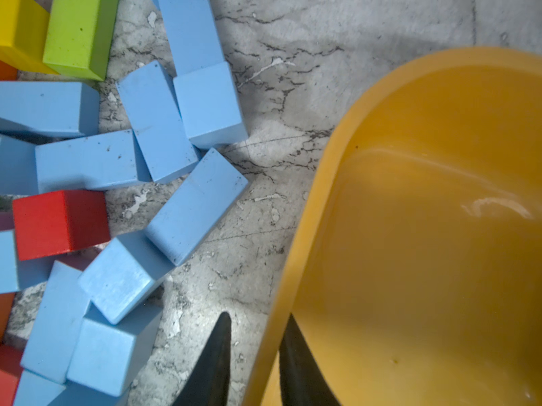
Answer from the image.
lateral/vertical alignment correction for the blue cube @ [209, 190]
=> Left: 2.8 cm; up: 3.4 cm
Looking at the image, is the yellow bin @ [435, 289] situated on the gripper's left or right?
=> Right
What's the along-axis gap between the gripper tips and the blue cube @ [209, 190]?
=> 5.3 cm
Tell me the distance from the viewpoint to the yellow bin @ [435, 289].
=> 12.8 cm
